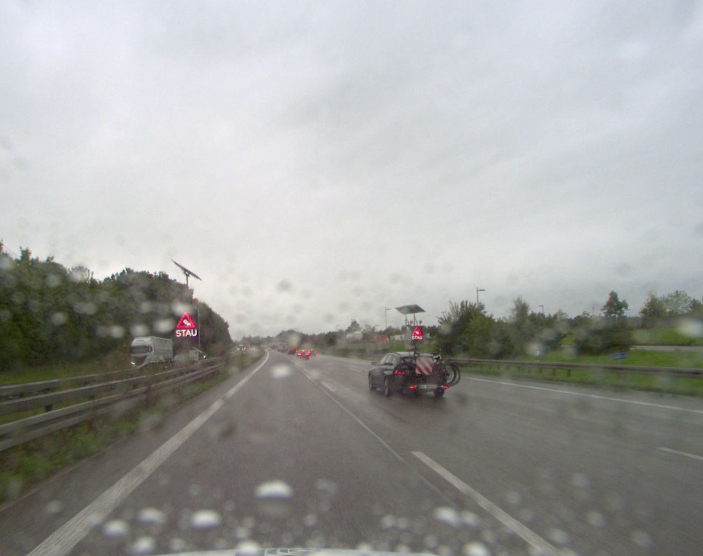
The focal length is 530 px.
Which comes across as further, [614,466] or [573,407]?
[573,407]

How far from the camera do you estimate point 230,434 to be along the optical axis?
30.5 ft

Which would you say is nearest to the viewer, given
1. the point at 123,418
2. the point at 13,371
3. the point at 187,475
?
the point at 187,475

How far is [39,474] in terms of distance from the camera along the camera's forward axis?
5.72 m

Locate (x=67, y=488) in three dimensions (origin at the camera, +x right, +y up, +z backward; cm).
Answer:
(-326, -237, -544)

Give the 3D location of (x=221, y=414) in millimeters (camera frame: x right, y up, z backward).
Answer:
(-3235, -3335, -12515)

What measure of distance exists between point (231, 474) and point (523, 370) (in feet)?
90.3

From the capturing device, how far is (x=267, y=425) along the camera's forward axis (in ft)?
35.0

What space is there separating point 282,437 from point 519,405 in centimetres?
777

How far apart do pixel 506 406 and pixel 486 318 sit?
3674 cm

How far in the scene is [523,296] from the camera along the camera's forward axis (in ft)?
157

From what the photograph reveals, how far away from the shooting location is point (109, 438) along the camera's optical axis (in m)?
8.24

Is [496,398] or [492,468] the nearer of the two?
[492,468]

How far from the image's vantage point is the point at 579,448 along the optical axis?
27.2ft

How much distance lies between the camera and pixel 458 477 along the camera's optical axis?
20.5 feet

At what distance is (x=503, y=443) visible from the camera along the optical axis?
864cm

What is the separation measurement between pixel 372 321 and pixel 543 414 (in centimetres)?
6017

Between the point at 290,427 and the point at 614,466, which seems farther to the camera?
the point at 290,427

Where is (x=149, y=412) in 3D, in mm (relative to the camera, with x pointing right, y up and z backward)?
(-4555, -2966, -11112)

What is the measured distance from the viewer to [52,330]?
58298 millimetres

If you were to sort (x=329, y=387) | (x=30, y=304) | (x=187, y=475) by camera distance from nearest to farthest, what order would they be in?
(x=187, y=475) → (x=329, y=387) → (x=30, y=304)

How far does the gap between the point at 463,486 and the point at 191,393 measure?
12625mm

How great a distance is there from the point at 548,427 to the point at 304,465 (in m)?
5.76
